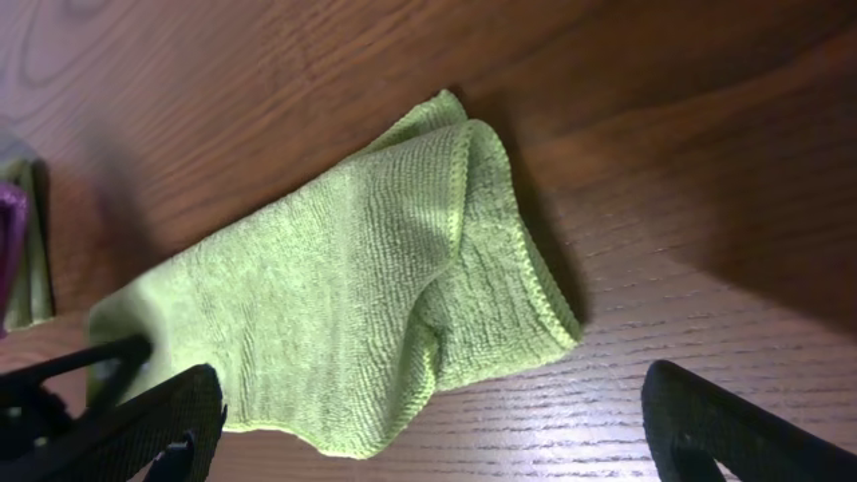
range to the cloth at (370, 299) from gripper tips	5.7 centimeters
